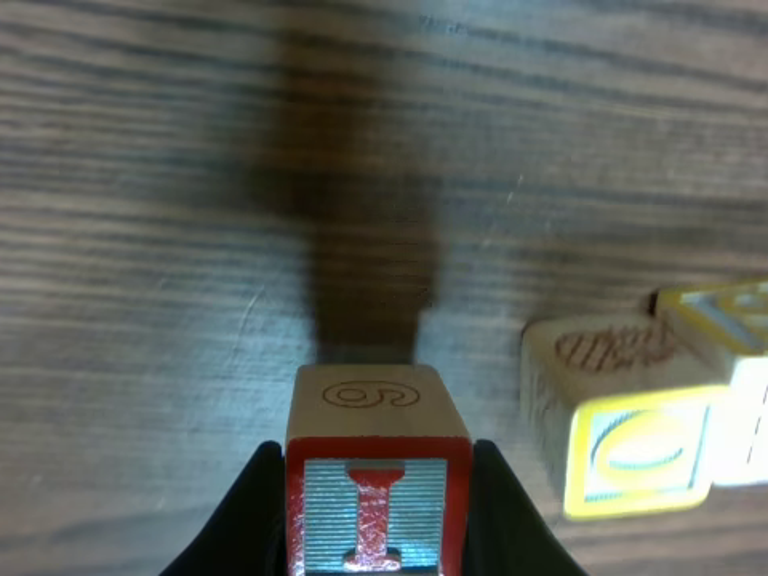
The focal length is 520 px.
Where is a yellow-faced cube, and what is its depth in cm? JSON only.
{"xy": [620, 394], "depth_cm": 9.7}
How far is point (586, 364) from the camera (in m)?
0.11
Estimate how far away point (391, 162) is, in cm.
10.5
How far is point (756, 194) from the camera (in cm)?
11.0
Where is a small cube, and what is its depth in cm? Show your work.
Pixel: (378, 458)
Edges: (287, 470), (469, 470)
Span in the image = 469 − 287 = 182 px
Real span ≈ 2.8 cm
Depth = focal length × real span / span in the image = 520 × 2.8 / 182 = 8.0 cm
